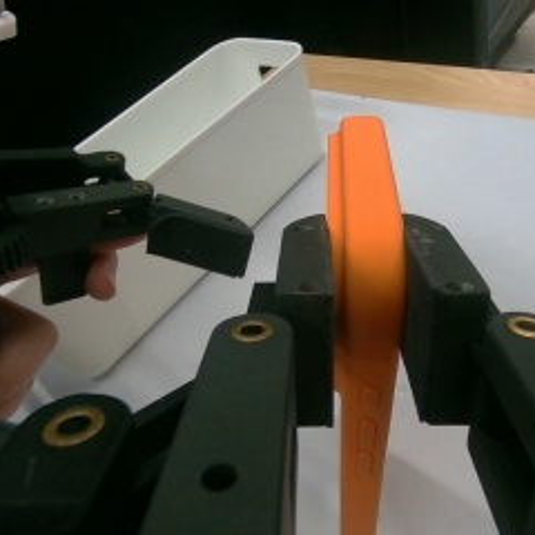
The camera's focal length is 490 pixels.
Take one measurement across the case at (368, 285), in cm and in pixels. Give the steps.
True size ≈ 10.5 cm
Edge pixels: (360, 116), (379, 499)
Size in pixels = √((379 - 360)² + (499 - 116)²) = 383 px
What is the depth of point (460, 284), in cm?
7.7
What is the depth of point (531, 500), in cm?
6.5
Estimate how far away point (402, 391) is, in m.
0.26
